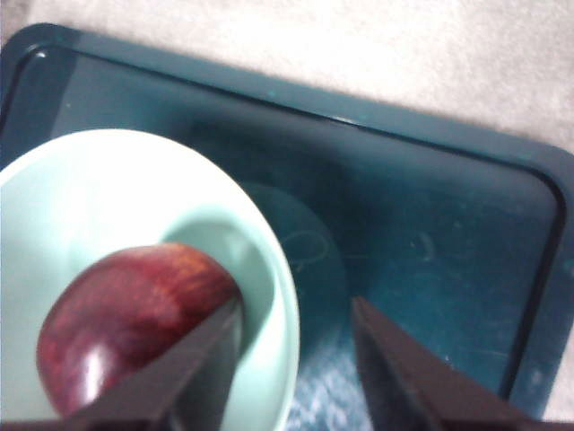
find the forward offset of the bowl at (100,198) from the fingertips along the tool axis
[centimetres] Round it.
3 cm
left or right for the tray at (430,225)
right
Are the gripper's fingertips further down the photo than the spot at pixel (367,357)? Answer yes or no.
no
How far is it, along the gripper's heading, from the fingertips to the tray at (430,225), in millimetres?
36 mm
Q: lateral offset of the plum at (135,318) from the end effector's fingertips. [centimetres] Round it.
left by 4 cm
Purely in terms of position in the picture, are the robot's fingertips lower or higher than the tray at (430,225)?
lower
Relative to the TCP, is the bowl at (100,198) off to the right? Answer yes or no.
no
